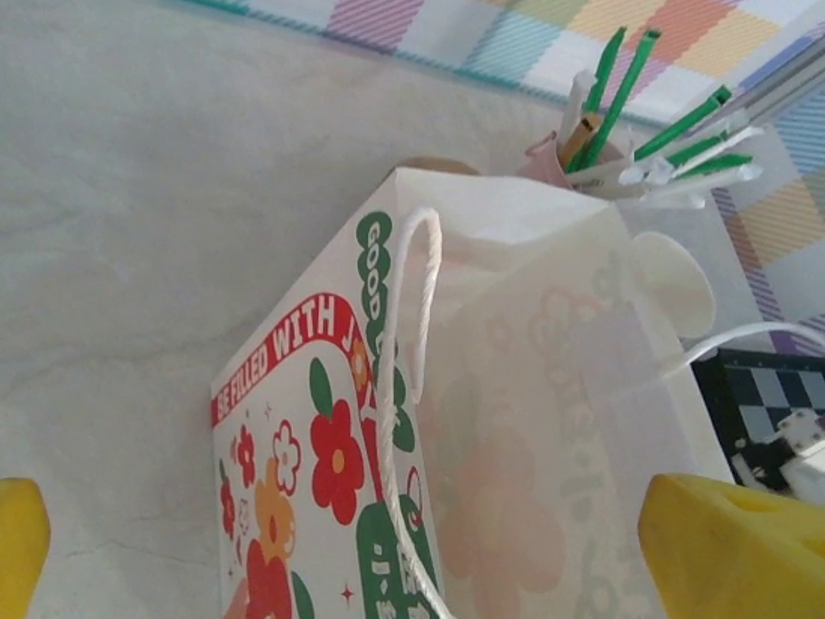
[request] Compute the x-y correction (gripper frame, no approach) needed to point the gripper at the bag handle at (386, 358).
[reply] right 0.014 m, down 0.025 m
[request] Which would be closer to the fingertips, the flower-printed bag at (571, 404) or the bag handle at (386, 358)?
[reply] bag handle
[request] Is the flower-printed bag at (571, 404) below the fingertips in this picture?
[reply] no
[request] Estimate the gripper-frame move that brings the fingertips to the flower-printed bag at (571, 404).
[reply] right 0.110 m, down 0.099 m, forward 0.155 m
